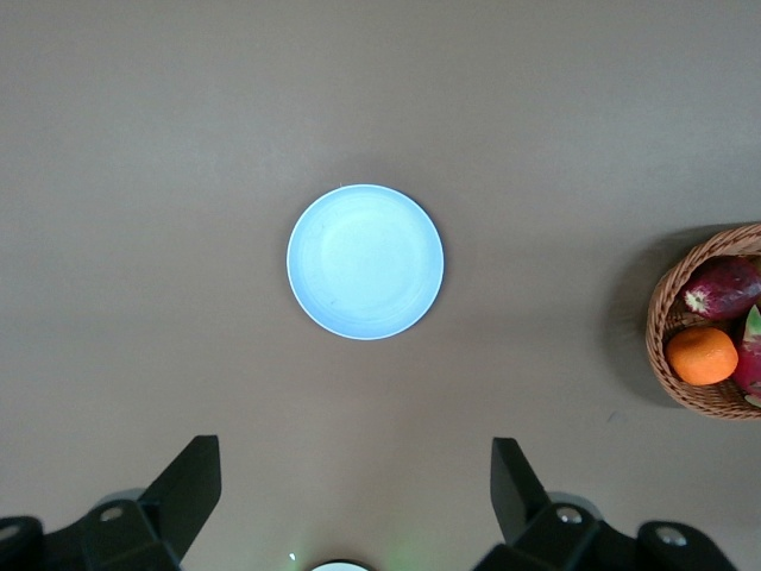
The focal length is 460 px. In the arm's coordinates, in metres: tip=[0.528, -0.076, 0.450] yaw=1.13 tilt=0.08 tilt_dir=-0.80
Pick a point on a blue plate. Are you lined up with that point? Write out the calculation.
Blue plate: pixel (365, 252)
Spot straight below the gripper: (386, 281)
Error right in the picture: about -0.027 m
Error up in the picture: about 0.038 m
Picture right, in the arm's axes = (cos(yaw), sin(yaw)) = (cos(1.13), sin(1.13)) = (0.427, 0.904)
Picture up, in the arm's axes = (-sin(yaw), cos(yaw)) = (-0.904, 0.427)
Move = error right * picture right + error up * picture up = -0.027 * (0.427, 0.904) + 0.038 * (-0.904, 0.427) = (-0.046, -0.008) m
New position = tip + move = (0.528, -0.076) + (-0.046, -0.008) = (0.482, -0.084) m
Length of the move = sqrt((-0.046)^2 + (-0.008)^2) = 0.047 m
Lined up (within 0.02 m)? 0.047 >= 0.02, so no
